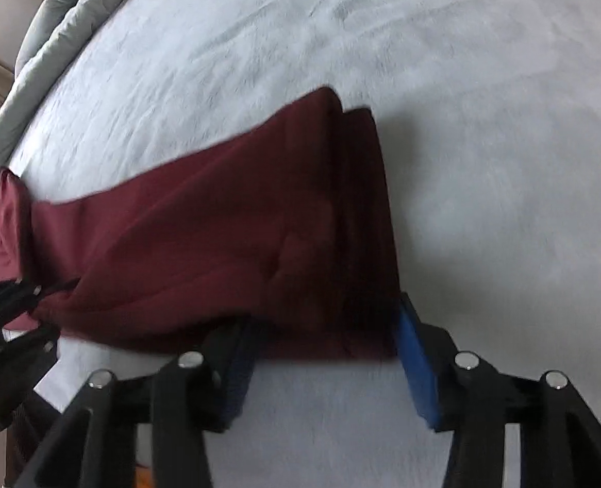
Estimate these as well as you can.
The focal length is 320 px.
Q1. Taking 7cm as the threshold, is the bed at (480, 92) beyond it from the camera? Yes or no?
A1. yes

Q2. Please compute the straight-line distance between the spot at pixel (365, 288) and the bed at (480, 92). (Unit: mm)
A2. 135mm

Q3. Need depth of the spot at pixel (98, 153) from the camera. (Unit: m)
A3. 0.338m

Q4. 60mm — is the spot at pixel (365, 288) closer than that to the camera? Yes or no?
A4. no

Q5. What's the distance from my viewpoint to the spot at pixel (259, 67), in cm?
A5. 23.4cm

